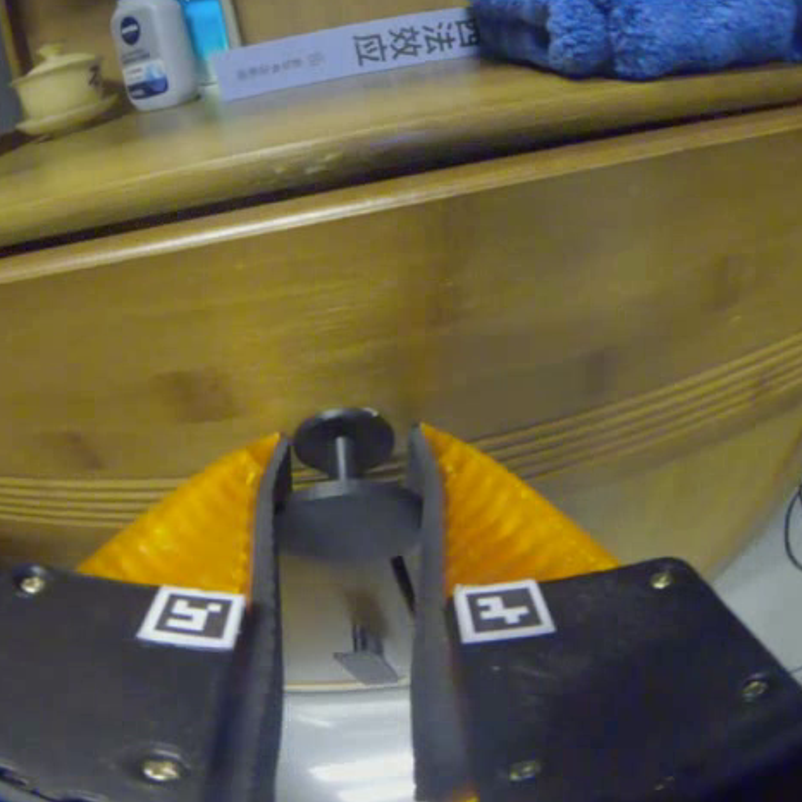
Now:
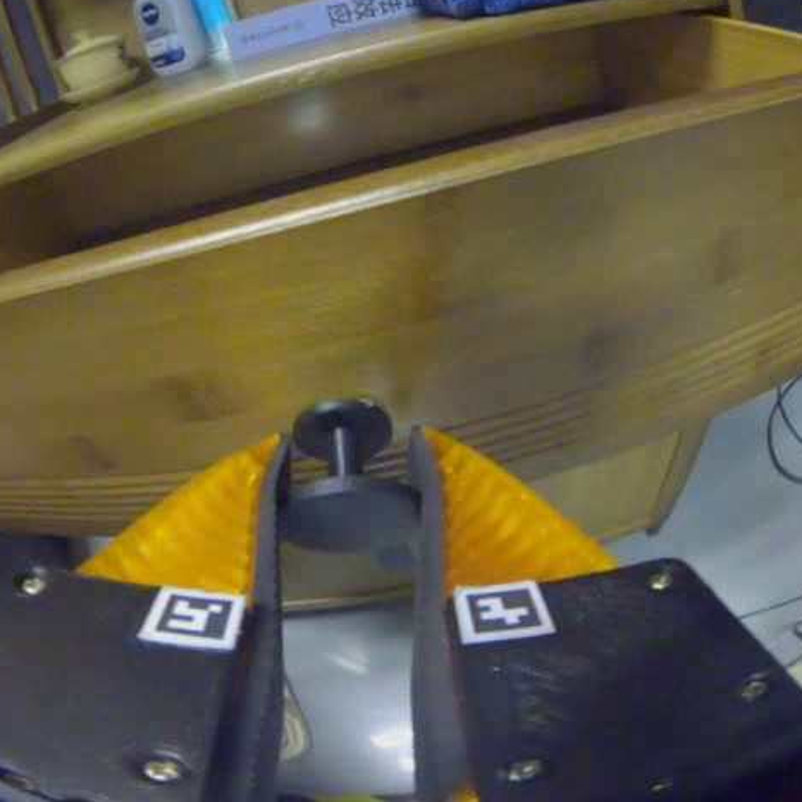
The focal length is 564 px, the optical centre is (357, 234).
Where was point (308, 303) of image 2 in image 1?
moved
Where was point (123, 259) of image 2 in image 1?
moved
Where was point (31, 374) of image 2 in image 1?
moved
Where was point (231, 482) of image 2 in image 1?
on the gripper
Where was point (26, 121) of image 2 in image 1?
out of view
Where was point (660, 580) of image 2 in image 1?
on the gripper
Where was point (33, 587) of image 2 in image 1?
on the gripper
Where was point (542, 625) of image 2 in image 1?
on the gripper
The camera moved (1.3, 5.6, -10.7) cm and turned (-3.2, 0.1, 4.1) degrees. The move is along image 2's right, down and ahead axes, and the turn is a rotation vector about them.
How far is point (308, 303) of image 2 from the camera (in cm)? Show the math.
Match in image 1: it moved, so can't triangulate
Depth ≈ 12.8 cm
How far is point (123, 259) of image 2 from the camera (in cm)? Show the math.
Match in image 1: it moved, so can't triangulate
Depth ≈ 12.1 cm
